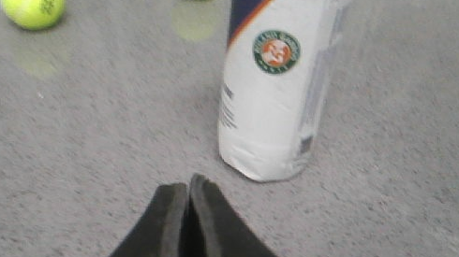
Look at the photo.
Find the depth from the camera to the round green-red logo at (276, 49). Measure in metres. 0.267 metres.
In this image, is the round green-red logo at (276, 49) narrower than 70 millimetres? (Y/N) Y.
